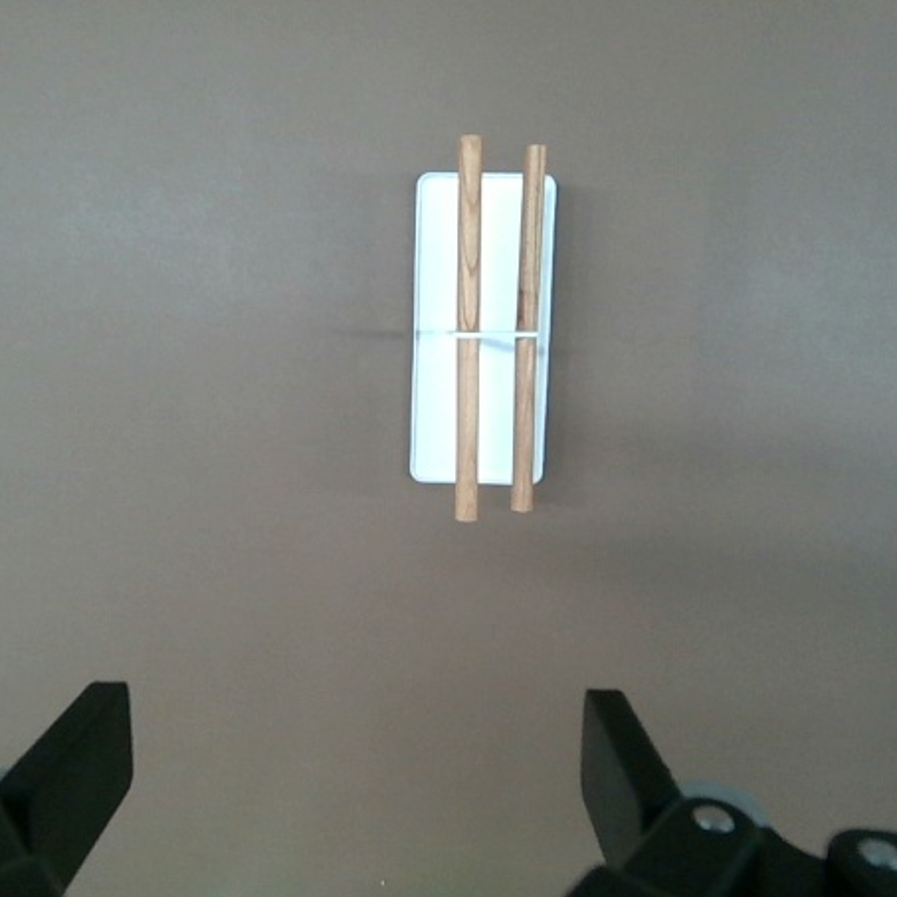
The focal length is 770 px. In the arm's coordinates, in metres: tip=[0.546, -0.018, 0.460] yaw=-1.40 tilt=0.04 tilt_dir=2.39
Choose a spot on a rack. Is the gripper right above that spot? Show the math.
Rack: at (482, 325)
Where the gripper would land: (412, 457)
Gap right in the picture ≈ 0.053 m
Gap up in the picture ≈ 0.099 m
Picture right, in the arm's axes = (cos(yaw), sin(yaw)) = (cos(-1.40), sin(-1.40)) = (0.170, -0.985)
Picture up, in the arm's axes = (-sin(yaw), cos(yaw)) = (0.985, 0.170)
Move = gap right · picture right + gap up · picture up = 0.053 · (0.170, -0.985) + 0.099 · (0.985, 0.170) = (0.107, -0.035) m
Target = tip + move = (0.546, -0.018) + (0.107, -0.035) = (0.653, -0.053) m
Length of the move = √(0.107² + (-0.035)²) = 0.113 m
Lined up (within 0.02 m)? 0.113 ≥ 0.02, so no
